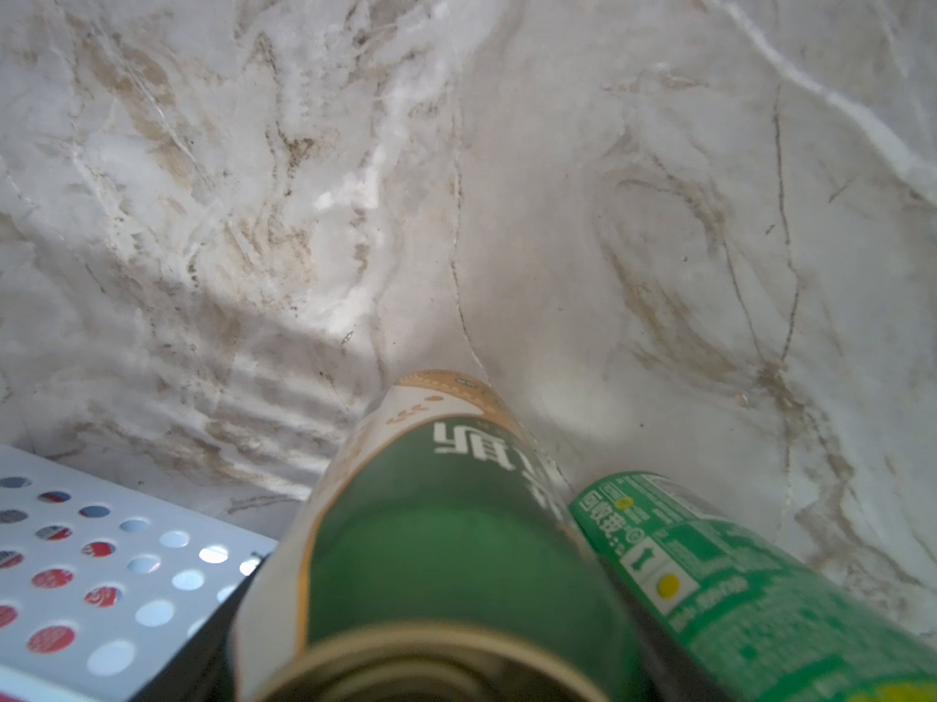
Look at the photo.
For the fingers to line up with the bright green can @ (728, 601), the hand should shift 6.6 cm right.
